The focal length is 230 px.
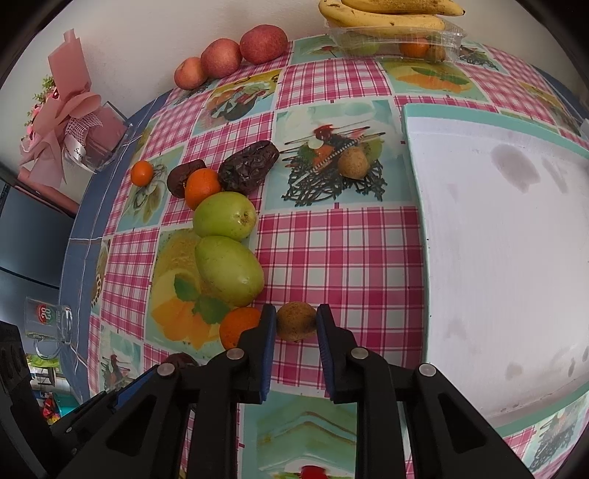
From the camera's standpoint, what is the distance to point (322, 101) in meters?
0.191

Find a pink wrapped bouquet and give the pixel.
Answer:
(62,122)

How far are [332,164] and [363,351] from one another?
144 mm

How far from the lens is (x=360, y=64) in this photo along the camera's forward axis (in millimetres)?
201

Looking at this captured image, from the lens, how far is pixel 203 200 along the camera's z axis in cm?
15.6

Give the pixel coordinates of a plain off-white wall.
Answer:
(147, 33)

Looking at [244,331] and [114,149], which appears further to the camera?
[114,149]

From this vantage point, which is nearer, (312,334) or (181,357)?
(312,334)

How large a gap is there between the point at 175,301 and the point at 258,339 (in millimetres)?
131

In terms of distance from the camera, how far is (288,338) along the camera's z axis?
0.416 feet

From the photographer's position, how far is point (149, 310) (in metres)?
0.189

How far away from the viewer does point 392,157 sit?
0.513 ft

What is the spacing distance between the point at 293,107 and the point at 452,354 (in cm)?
25.6

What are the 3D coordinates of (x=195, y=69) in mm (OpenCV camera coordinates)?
(-179, -334, 281)

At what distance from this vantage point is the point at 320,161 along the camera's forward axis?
176 millimetres

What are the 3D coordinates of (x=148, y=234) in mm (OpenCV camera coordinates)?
(-167, -21, 220)

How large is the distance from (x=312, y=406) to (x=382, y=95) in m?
0.272

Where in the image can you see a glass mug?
(48,324)

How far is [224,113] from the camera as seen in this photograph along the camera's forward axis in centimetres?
23.8

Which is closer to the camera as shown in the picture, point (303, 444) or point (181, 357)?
point (303, 444)
